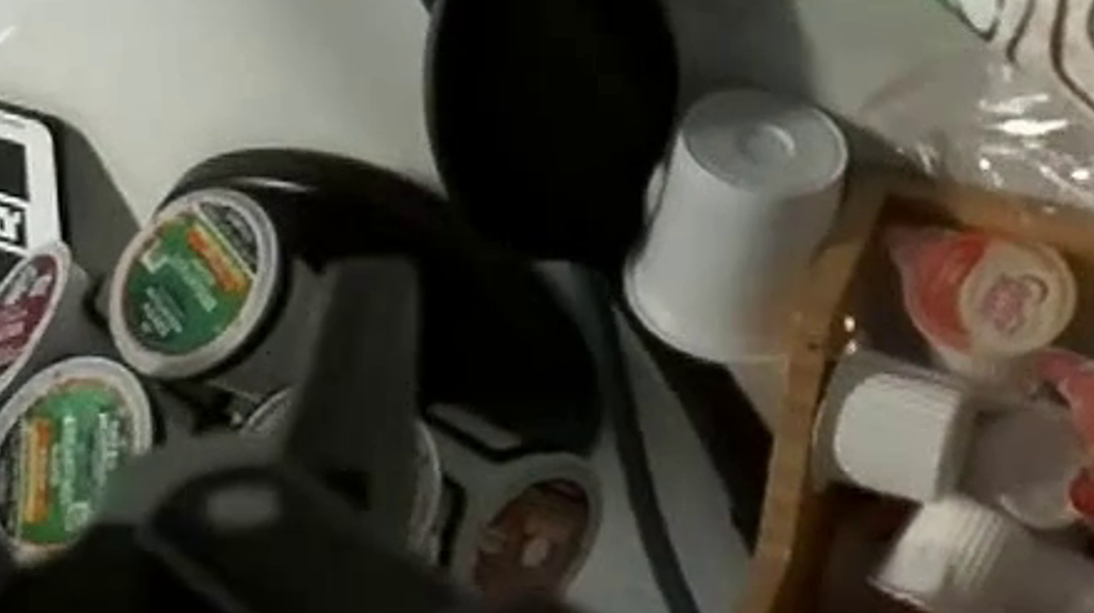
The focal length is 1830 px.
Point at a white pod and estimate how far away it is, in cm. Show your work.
Position in the image: (738, 220)
Endpoints: (693, 358), (779, 98)
Apparent size = sqrt((779 - 693)^2 + (358 - 98)^2) = 274 px
True size ≈ 6.0 cm
Distance from the camera = focal length * true size / apparent size = 1830 * 6.0 / 274 = 40.1 cm
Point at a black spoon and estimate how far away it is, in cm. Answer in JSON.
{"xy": [549, 83], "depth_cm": 39.3}
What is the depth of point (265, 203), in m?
0.466
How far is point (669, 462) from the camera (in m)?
0.515
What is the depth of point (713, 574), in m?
0.544
